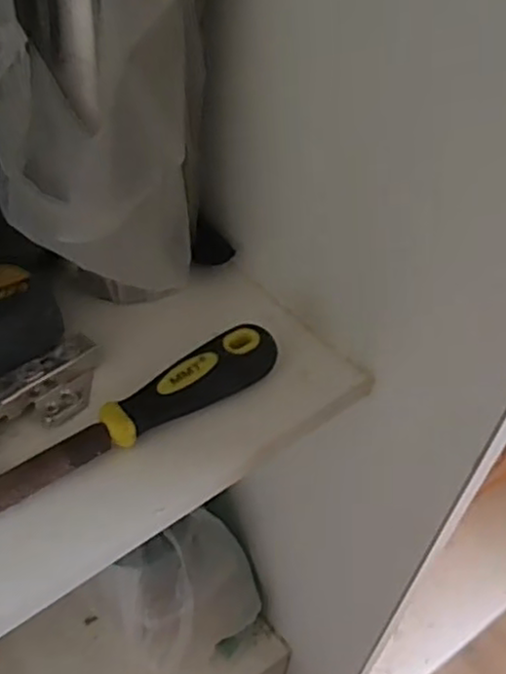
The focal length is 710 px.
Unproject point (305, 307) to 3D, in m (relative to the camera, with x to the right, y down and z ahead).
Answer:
(0.028, -0.015, 0.442)

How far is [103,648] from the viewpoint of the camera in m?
0.702

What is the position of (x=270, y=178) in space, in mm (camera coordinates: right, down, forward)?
(5, -87, 428)

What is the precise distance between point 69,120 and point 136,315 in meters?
0.123

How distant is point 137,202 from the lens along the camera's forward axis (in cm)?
34.4

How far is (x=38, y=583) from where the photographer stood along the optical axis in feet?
1.019

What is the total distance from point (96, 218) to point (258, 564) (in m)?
0.475

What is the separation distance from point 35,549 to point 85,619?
1.514 feet

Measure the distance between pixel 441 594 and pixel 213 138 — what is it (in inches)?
42.44

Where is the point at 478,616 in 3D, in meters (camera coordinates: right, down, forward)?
(0.387, 0.496, 1.249)

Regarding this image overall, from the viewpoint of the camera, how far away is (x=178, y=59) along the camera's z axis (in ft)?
1.156

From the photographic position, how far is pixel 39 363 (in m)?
0.381

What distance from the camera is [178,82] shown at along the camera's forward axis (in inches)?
14.01

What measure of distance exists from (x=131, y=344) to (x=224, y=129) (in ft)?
0.430

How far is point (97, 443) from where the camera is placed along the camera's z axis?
1.162 ft

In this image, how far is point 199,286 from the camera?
0.457 meters

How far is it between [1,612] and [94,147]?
0.216 metres

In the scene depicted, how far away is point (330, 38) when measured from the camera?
0.396m
